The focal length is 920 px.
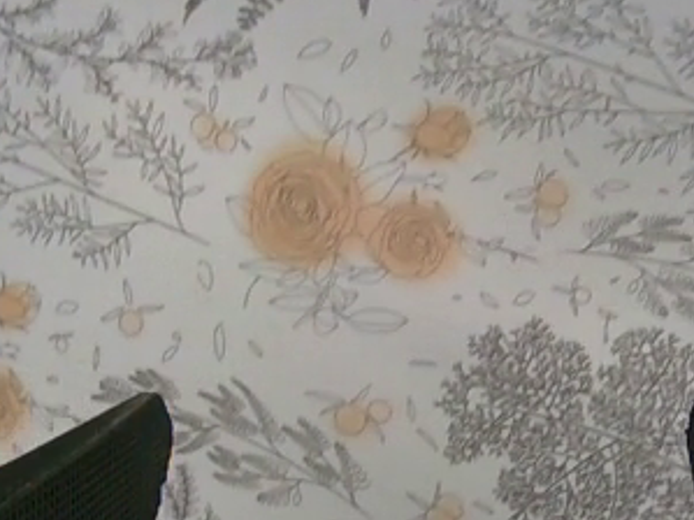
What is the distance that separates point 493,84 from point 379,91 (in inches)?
1.60

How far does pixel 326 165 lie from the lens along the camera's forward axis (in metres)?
0.332

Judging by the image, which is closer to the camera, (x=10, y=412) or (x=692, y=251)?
(x=692, y=251)

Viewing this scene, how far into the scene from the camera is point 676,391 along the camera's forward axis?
0.302 m

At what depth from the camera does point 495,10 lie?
322 mm

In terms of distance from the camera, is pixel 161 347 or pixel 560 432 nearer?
pixel 560 432

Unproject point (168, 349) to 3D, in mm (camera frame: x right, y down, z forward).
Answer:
(-65, 33, 341)

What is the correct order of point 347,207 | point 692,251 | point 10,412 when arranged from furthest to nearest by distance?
point 10,412 → point 347,207 → point 692,251

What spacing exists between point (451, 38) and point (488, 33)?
0.013 meters

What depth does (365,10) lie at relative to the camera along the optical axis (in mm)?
332

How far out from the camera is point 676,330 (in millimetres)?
303

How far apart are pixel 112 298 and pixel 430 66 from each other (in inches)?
5.68

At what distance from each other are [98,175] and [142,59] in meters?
0.046

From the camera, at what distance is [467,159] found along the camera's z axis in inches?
12.66

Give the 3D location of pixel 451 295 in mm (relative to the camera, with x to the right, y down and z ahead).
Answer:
(37, 13, 320)

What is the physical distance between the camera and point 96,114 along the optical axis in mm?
352

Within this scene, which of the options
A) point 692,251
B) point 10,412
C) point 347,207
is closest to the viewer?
point 692,251

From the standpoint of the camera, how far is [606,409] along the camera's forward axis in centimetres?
30.6

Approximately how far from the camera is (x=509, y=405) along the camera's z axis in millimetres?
314

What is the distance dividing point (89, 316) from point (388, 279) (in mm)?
113

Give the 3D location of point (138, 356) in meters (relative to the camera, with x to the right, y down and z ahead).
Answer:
(-0.076, 0.036, 0.343)

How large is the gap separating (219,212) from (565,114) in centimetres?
12.9
